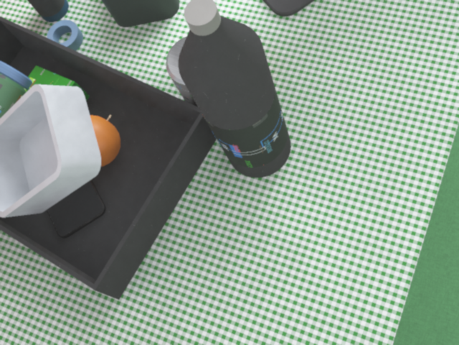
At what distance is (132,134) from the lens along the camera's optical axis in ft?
2.78

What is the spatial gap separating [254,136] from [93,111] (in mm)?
315

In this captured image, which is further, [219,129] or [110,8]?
[110,8]

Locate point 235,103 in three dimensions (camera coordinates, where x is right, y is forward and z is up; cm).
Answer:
(0.6, 58.9, 6.9)

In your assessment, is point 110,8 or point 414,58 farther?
point 110,8

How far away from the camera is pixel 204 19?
513 mm

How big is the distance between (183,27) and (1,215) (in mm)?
383

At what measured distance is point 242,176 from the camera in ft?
2.60

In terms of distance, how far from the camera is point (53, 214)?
2.691ft

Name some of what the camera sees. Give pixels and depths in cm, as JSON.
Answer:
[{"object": "bottle", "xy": [234, 90], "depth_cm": 57.0}]

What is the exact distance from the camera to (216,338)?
725 mm

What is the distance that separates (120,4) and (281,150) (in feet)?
1.11

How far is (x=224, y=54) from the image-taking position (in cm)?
54.6

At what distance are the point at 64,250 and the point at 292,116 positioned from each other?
1.187ft

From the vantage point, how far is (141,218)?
2.380 ft

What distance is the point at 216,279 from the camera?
29.53 inches

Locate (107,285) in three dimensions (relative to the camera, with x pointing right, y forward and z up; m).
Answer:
(-0.150, 0.722, -0.139)
